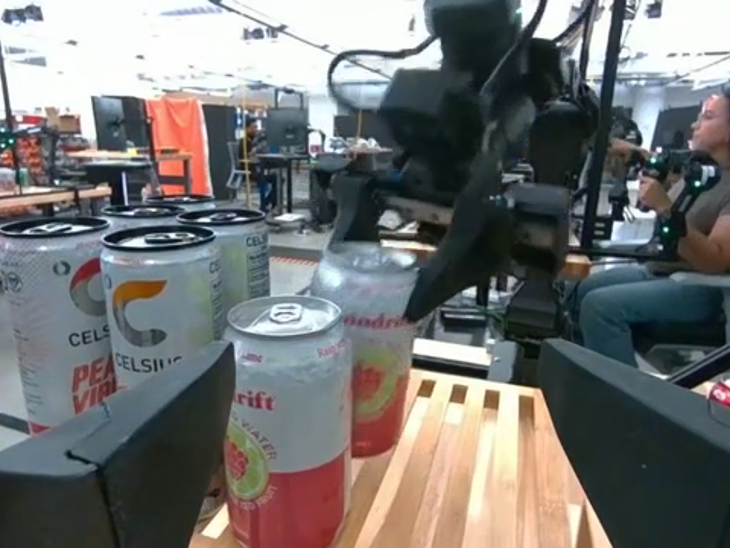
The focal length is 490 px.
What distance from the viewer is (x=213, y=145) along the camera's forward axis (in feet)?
17.45

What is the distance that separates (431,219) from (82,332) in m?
0.22

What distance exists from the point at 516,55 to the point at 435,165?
3.47 inches

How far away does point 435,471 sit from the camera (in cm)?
31.8

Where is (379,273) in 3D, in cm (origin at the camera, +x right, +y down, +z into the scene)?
(0.7, 0.0, 26.8)

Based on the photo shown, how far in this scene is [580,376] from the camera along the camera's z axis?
9.2cm

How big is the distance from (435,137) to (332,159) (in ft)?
0.28

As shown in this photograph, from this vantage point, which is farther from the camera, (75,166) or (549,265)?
(75,166)

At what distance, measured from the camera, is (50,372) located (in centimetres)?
25.5

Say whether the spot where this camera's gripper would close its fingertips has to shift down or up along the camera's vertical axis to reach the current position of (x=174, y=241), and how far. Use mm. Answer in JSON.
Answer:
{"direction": "up", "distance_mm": 36}

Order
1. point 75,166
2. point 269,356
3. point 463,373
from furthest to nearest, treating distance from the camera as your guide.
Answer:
point 75,166
point 463,373
point 269,356

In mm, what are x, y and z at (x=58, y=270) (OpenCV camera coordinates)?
(-155, -2, 242)

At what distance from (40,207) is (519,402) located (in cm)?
358.6

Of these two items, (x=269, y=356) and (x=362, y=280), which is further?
(x=362, y=280)

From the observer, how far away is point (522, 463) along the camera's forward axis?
1.083 ft

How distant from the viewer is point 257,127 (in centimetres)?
541.3

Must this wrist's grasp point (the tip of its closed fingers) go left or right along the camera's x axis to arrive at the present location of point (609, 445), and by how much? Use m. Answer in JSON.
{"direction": "right", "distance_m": 0.036}

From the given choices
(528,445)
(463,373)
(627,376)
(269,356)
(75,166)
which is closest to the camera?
(627,376)

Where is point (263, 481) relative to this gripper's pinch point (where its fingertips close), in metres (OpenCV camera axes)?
(-0.053, 0.077, 0.117)

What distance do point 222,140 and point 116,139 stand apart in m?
1.43

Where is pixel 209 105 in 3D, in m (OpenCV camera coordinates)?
(-1.667, -1.791, 5.198)

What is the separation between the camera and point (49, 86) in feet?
15.63

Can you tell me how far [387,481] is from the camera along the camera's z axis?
305 mm

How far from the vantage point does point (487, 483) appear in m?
0.31

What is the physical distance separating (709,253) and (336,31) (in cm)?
457.5

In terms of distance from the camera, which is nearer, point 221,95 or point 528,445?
point 528,445

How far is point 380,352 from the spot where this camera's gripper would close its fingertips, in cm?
17.0
